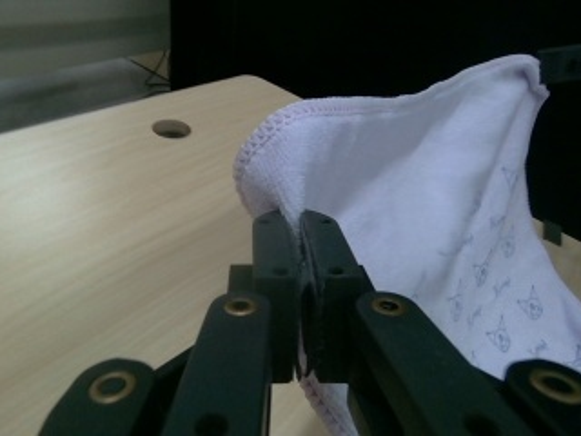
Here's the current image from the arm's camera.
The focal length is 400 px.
[INFO] camera range to point (186, 122) (meters): 0.512
[INFO] camera-to-point (128, 208) distance (meters): 0.364
[INFO] point (144, 251) depth value (meters): 0.329
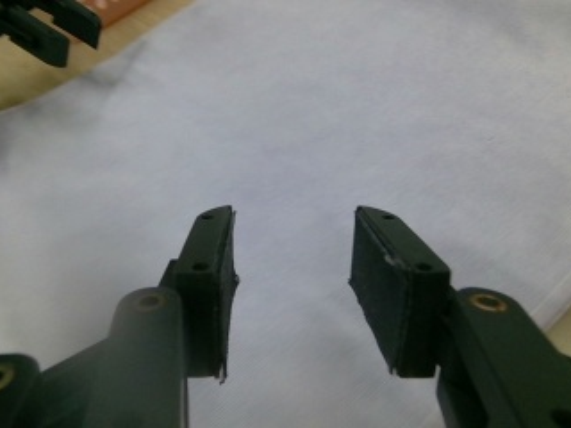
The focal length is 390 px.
[INFO] camera range to the towel at pixel (345, 115) (meters): 0.234
[INFO] camera-to-point (198, 84) distance (meters): 0.293
[INFO] point (441, 225) depth value (meters): 0.178
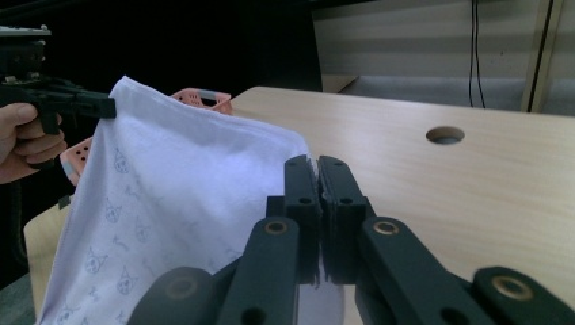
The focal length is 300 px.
[INFO] camera range to point (300, 49) (meters): 1.396
[INFO] camera-to-point (380, 129) distance (meters): 0.475
[INFO] point (46, 220) depth value (meters): 0.544
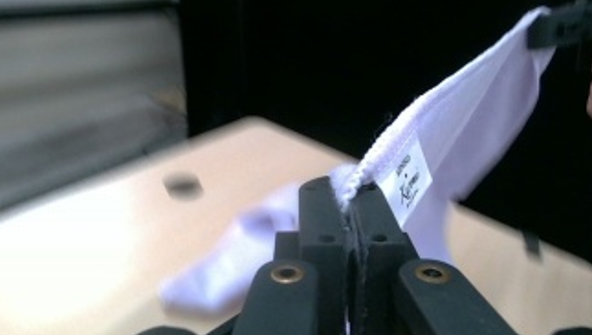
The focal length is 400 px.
[INFO] camera range to point (57, 107) (meters): 1.495
[INFO] camera-to-point (244, 266) distance (meters): 0.439
[INFO] point (15, 288) depth value (meters): 0.379
